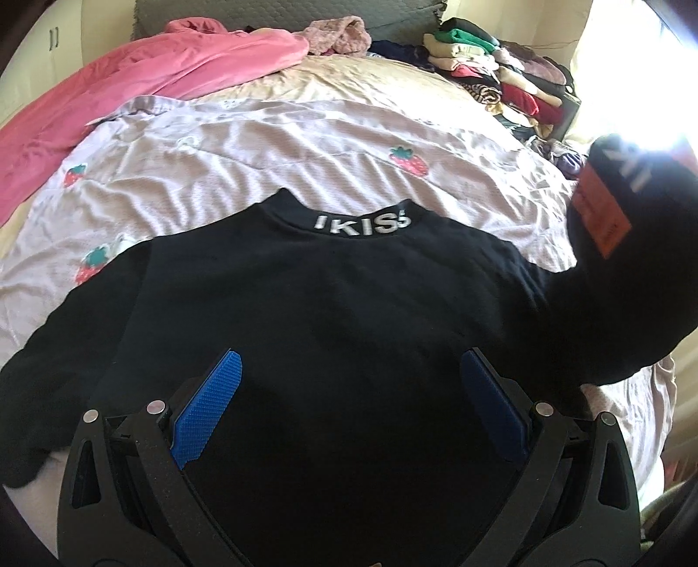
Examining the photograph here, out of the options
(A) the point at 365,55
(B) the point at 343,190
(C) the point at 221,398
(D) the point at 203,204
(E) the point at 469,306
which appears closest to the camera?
(C) the point at 221,398

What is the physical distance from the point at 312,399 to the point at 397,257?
13.3 cm

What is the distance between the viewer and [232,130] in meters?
0.302

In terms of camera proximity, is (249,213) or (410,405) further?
(249,213)

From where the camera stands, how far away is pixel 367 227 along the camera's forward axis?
0.775 ft

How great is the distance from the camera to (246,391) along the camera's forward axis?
146 millimetres

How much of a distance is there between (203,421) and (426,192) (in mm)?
307

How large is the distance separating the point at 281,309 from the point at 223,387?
0.292ft

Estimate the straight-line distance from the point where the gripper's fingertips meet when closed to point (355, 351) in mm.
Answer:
44

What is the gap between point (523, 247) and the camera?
0.283 meters

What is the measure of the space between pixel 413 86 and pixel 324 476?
105.4 centimetres

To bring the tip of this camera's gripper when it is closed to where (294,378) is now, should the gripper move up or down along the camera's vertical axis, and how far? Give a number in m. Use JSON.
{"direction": "down", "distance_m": 0.028}

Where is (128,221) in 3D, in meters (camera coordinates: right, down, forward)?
(-0.225, -0.057, 0.202)

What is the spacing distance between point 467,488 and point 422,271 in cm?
17.4

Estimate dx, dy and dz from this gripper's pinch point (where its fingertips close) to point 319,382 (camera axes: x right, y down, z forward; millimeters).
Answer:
(-18, 30, 26)

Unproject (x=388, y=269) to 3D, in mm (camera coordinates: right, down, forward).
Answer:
(32, -7, 215)

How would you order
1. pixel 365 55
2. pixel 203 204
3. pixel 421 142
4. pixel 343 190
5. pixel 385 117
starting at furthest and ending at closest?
1. pixel 365 55
2. pixel 385 117
3. pixel 421 142
4. pixel 343 190
5. pixel 203 204

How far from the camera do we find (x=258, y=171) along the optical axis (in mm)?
273

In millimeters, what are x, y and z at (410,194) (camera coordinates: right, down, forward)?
(72, -97, 297)

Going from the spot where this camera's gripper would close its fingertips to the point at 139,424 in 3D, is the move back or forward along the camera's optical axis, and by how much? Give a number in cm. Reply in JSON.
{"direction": "back", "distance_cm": 7.8}

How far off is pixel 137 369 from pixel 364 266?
18.6 cm

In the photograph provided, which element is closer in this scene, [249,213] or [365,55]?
[249,213]

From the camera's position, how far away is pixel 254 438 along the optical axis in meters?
0.129

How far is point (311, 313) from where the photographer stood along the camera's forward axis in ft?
0.598

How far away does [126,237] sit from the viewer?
0.628ft

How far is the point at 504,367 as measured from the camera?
0.181 meters
